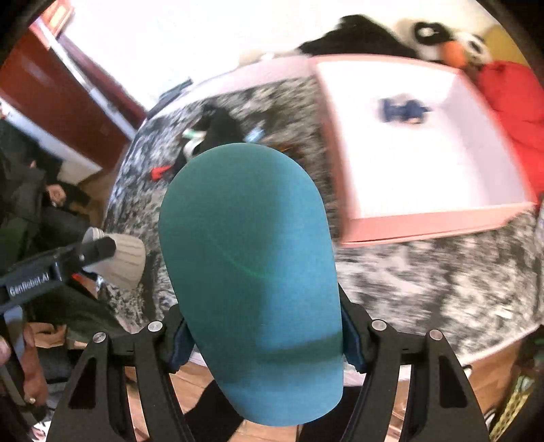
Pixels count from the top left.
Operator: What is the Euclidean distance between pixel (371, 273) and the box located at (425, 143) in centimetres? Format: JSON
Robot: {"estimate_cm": 25.6}
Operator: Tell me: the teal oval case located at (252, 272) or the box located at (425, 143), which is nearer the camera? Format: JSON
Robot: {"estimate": "teal oval case"}
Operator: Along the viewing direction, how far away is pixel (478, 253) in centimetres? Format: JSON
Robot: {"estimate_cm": 28.6}
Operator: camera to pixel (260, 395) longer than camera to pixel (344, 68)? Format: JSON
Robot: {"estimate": false}
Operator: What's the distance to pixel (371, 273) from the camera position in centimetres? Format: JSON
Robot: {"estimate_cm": 32.9}
